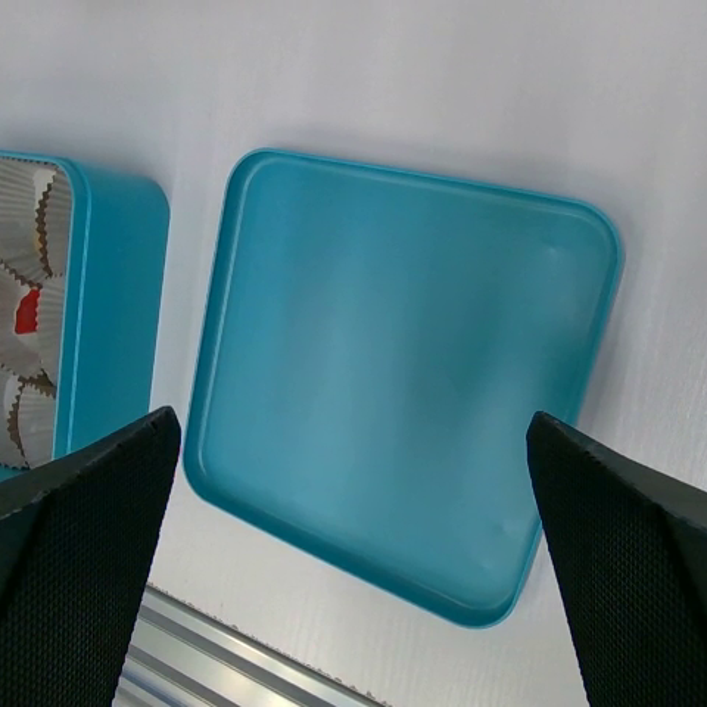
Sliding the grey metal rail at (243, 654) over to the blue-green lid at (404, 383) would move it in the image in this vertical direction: up.
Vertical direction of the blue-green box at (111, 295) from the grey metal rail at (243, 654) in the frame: up
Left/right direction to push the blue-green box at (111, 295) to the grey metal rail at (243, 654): right.
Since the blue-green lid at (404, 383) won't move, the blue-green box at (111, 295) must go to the right in the image to meet it.
